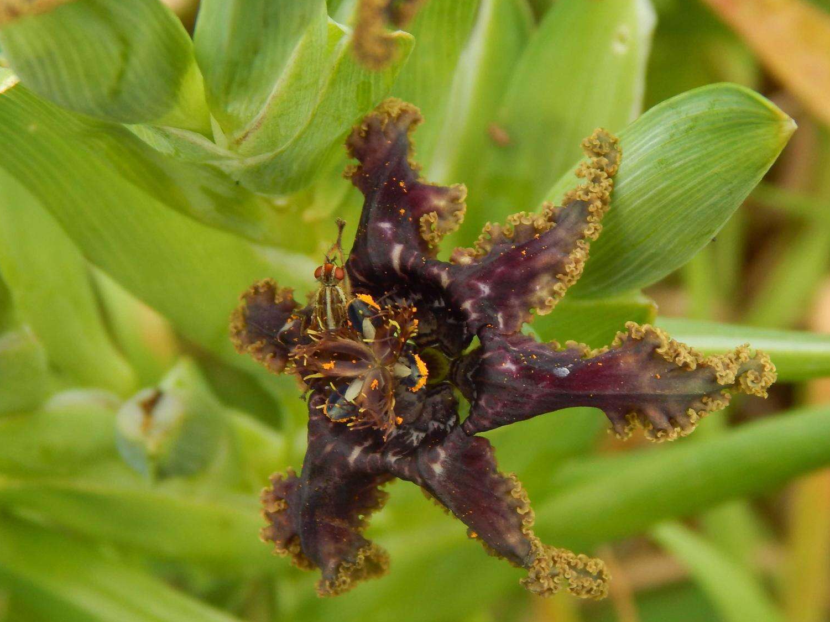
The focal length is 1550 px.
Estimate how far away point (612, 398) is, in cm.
10.5
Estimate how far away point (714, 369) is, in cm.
10.4
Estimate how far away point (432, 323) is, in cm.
11.5
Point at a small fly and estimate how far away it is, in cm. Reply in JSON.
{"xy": [331, 288], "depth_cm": 11.4}
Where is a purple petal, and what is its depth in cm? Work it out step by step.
Location: (608, 382)
Opposite edges: (459, 380), (773, 380)
Apparent span = 773 - 459 = 314 px
Physical span: about 2.1 cm
Distance from the camera = focal length * physical span / apparent span = 1550 * 2.1 / 314 = 10.4 cm
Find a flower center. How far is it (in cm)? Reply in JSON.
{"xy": [364, 364], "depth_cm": 11.4}
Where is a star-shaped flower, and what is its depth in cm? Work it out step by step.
Location: (444, 354)
Opposite edges: (263, 499), (747, 349)
Apparent span = sqrt((747 - 263)^2 + (499 - 349)^2) = 507 px
Physical span: about 3.6 cm
Distance from the camera = focal length * physical span / apparent span = 1550 * 3.6 / 507 = 11.0 cm
